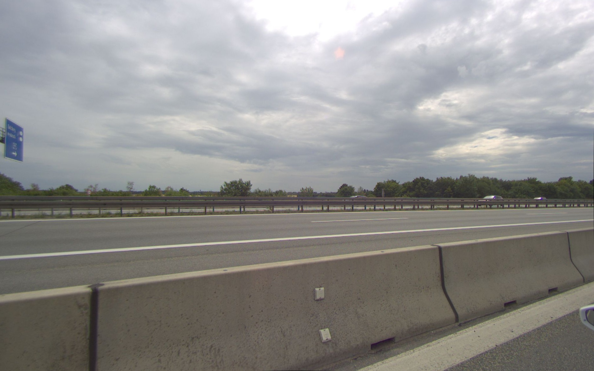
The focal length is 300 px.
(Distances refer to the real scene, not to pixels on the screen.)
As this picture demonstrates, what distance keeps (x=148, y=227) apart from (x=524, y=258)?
1033cm

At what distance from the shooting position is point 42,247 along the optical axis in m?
6.94

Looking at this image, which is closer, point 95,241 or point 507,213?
point 95,241

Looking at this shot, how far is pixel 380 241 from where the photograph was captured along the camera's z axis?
8.36 m

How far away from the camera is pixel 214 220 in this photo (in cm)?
1244

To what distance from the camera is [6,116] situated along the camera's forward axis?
3344cm

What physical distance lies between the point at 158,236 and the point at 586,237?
9870mm

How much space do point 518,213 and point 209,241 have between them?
63.6ft

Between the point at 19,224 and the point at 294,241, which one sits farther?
the point at 19,224

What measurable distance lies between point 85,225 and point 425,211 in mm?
18067

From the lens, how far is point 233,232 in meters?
9.34

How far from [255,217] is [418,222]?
720 cm

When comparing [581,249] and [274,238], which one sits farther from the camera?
[274,238]

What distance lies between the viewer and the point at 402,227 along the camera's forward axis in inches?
450

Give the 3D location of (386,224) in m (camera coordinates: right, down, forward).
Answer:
(3.45, 1.41, 12.11)

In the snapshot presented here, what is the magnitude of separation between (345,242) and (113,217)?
10208 millimetres

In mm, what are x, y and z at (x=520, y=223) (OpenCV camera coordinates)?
(9875, 1535, 13582)

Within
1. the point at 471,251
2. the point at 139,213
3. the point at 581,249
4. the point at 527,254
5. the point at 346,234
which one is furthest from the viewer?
the point at 139,213

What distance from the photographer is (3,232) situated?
29.0ft

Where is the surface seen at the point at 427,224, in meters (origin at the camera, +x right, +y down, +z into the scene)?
(5.28, 1.46, 12.54)

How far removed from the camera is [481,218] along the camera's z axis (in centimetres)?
1547

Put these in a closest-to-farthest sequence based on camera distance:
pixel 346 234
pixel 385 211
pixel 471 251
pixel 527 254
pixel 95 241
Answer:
pixel 471 251 < pixel 527 254 < pixel 95 241 < pixel 346 234 < pixel 385 211

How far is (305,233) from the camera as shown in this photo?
9.63 m
